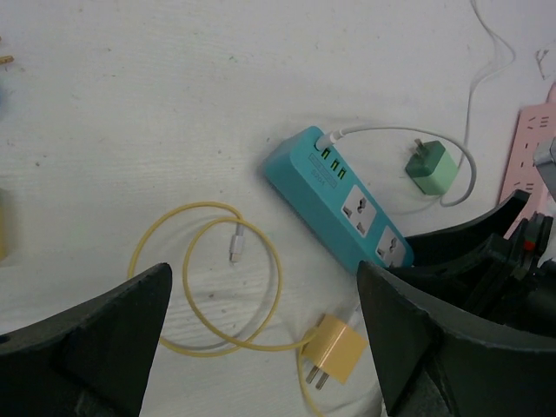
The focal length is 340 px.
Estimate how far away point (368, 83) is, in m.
0.339
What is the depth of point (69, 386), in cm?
7.6
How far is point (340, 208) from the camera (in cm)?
26.5
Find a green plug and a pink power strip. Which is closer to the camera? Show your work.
Green plug: at (431, 167), depth ≈ 34.1 cm
Pink power strip: at (535, 129), depth ≈ 44.3 cm
Compare the depths: 34.1 < 44.3
Closer: green plug
